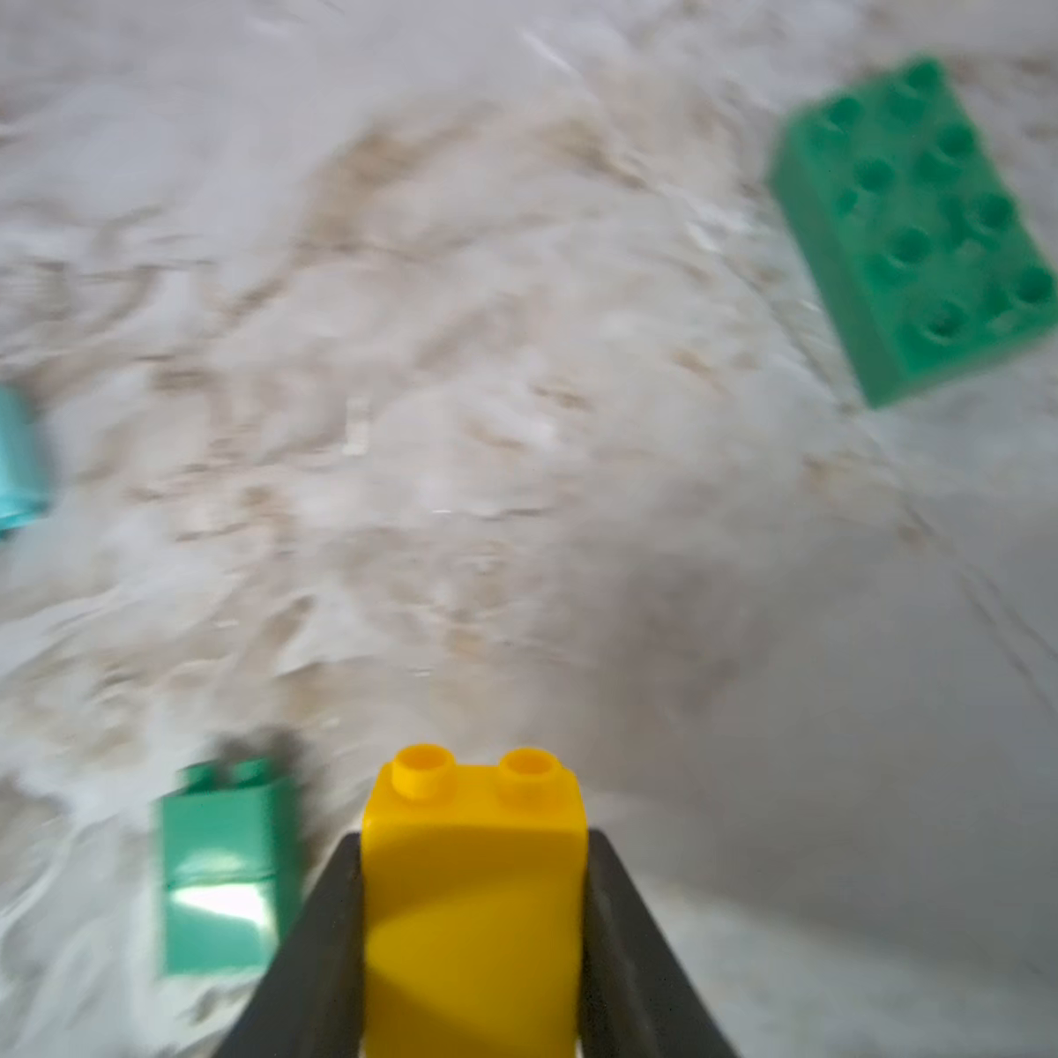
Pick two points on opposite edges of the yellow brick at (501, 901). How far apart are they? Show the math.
Actual span ~ 2.8 cm
Edge pixels: (364, 901), (581, 901)
Span in pixels = 581 - 364 = 217 px
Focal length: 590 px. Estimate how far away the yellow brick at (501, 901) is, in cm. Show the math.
Distance from the camera = focal length * actual span / span in pixels = 590 * 2.8 / 217 = 7.6 cm
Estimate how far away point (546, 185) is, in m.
0.165
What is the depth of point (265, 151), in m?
0.189
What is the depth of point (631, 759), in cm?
14.0
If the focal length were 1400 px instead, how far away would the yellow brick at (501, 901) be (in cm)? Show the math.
Distance from the camera = focal length * actual span / span in pixels = 1400 * 2.8 / 217 = 18.1 cm
